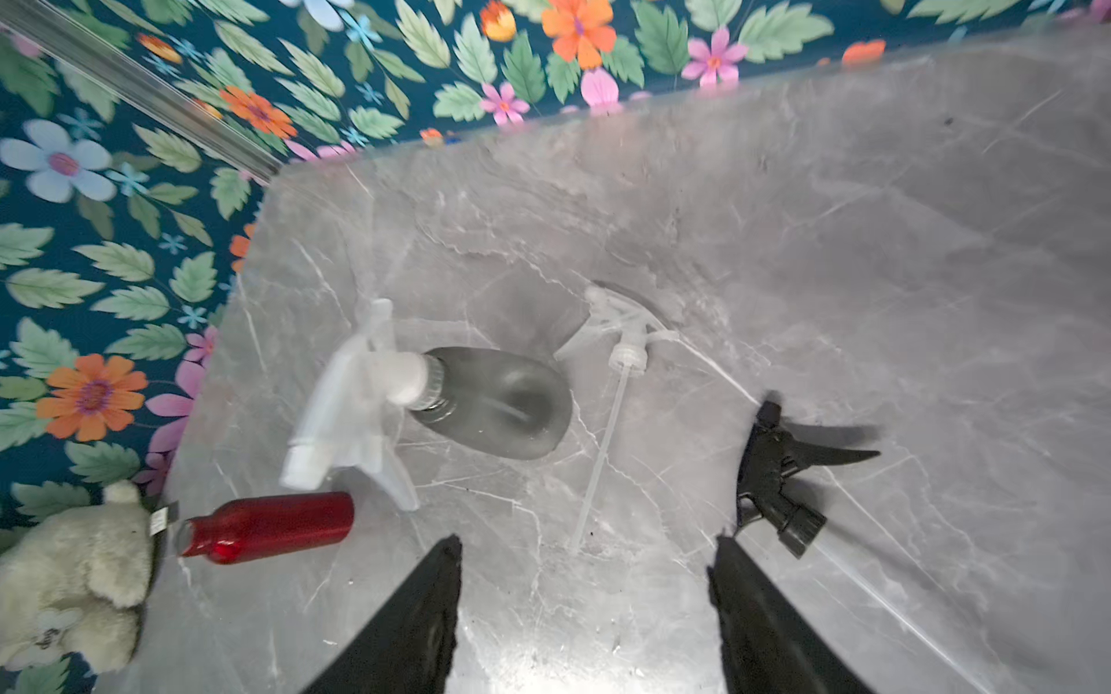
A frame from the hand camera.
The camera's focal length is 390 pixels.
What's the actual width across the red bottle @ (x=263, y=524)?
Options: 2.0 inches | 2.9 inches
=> 2.0 inches
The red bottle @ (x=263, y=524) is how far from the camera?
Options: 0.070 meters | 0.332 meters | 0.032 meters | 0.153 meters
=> 0.332 meters
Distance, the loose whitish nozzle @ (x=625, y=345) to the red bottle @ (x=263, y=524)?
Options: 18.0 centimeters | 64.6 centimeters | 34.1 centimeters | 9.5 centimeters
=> 34.1 centimeters
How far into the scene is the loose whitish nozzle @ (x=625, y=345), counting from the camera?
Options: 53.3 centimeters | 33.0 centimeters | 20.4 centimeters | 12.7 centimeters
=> 33.0 centimeters
